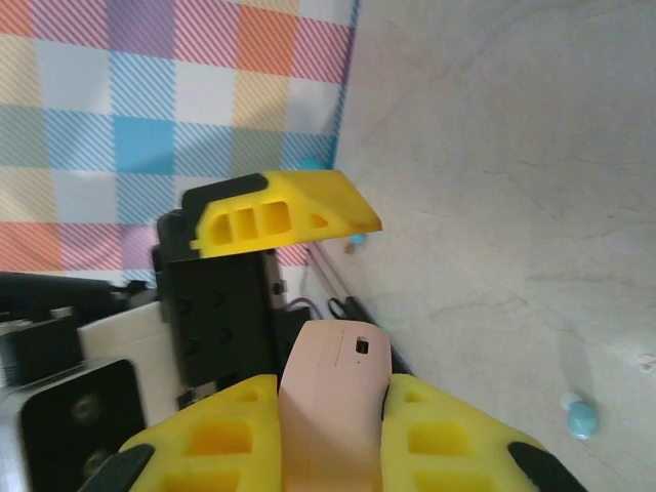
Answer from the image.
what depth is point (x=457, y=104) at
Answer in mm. 377
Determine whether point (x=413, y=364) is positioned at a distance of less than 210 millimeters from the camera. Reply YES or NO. NO.
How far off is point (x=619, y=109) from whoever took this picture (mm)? 239
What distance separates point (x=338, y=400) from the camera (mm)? 84
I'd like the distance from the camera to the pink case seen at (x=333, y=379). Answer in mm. 87
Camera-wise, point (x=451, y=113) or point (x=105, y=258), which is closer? point (x=451, y=113)
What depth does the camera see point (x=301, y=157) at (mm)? 711
